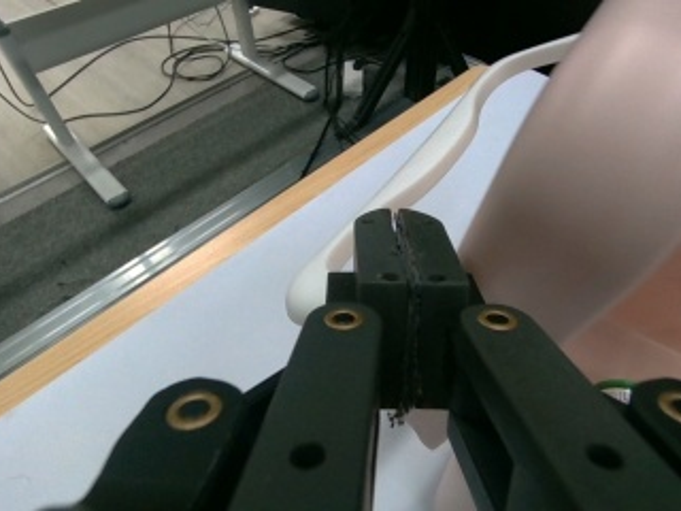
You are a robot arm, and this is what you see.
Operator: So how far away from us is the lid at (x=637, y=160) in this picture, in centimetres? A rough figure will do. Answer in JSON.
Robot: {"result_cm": 10}
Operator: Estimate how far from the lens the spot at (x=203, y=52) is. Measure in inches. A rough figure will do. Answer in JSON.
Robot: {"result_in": 80}
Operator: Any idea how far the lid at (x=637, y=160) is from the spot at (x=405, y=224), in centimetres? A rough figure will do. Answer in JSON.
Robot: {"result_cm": 5}
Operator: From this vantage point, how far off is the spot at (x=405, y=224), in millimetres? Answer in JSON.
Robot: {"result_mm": 116}
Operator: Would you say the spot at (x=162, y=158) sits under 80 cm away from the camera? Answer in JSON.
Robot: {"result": false}
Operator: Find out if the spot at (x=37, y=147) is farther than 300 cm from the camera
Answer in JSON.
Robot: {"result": false}
